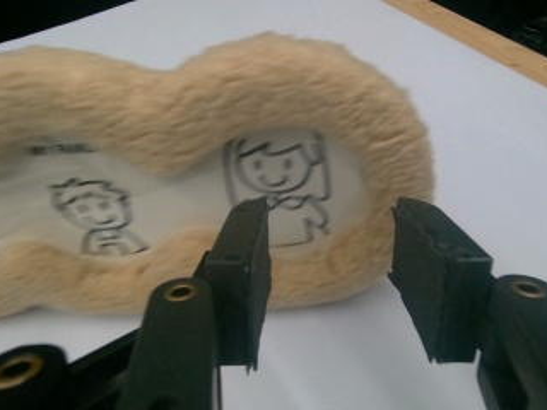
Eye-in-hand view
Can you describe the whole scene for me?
A plush tan border with a wavy outline surrounds a pale panel with two simple cartoon people drawn in dark lines. It lies on a white surface, with a strip of light wood and dark areas in the upper corners. Two black gripper fingers come in from the bottom of the view.
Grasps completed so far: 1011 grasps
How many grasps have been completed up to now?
So far, 1011 grasps have been completed.
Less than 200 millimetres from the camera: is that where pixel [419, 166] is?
Yes
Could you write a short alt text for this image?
Black gripper fingers over a fluffy tan-edged item with line-drawn cartoon characters.
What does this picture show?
A black two-fingered gripper is reaching toward a fuzzy tan-bordered object with two cartoon figures drawn on it, lying on a white surface.
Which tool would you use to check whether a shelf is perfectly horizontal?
A spirit level
